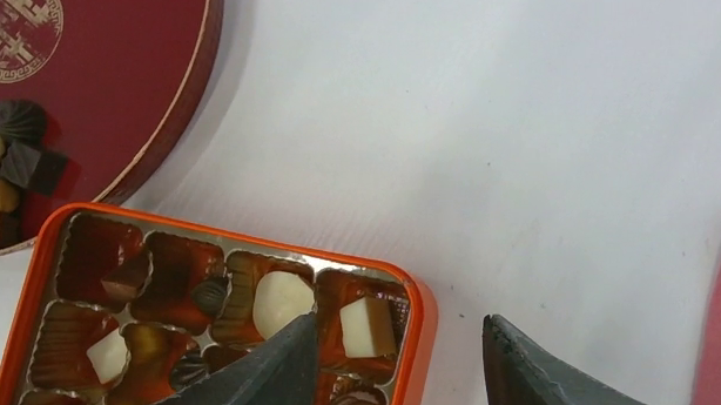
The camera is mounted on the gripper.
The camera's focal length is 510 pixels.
> Does dragging the red plate at pixel 96,48 leftward take it away from the middle of the image?
yes
> If this picture were projected onto a translucent screen, which side would the red plate at pixel 96,48 be on for someone watching from behind it: left or right?
right
